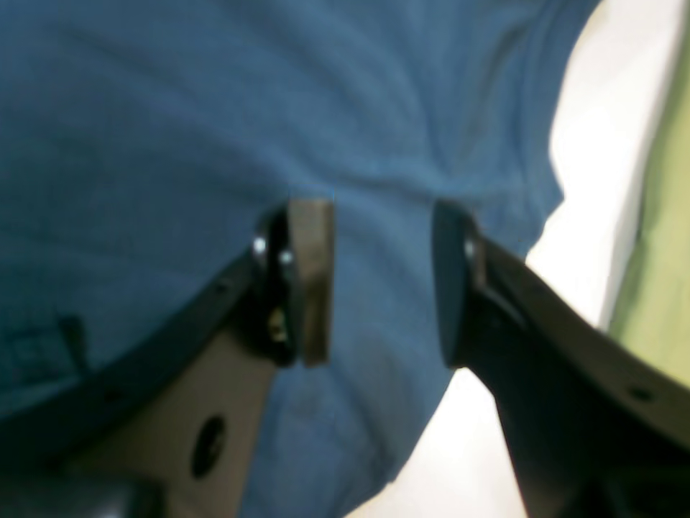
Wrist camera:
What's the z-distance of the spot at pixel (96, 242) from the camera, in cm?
14.4
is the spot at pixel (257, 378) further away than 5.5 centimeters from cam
Yep
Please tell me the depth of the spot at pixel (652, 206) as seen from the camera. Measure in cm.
22.3
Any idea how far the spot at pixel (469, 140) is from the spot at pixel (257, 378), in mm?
163
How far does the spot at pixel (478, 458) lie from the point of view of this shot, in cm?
19.8
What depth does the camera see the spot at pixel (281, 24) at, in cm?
17.6
